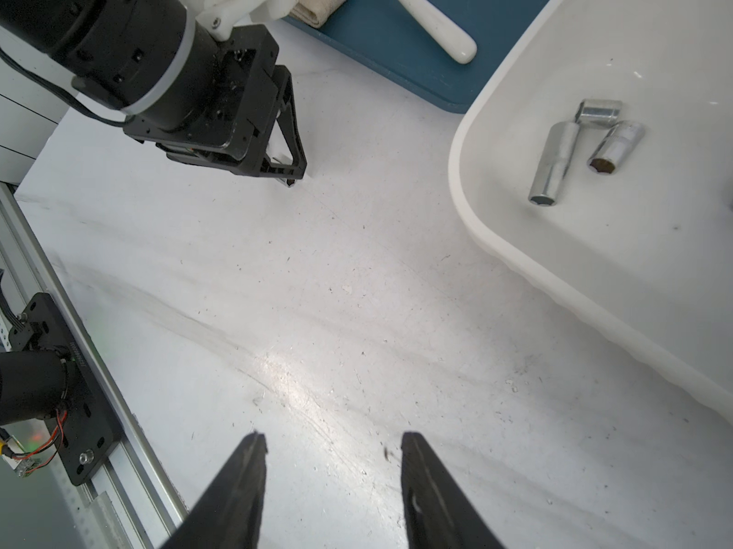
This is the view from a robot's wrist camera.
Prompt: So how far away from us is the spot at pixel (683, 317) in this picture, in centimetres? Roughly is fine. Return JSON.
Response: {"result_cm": 20}

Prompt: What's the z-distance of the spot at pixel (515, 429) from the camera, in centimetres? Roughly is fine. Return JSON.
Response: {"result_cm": 21}

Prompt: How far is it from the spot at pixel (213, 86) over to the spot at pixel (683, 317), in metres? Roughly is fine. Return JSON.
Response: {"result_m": 0.29}

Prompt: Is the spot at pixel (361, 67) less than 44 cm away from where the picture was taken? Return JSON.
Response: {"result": true}

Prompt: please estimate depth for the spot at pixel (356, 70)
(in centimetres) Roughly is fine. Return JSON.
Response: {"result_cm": 27}

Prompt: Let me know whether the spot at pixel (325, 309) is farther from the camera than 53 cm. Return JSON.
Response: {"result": false}

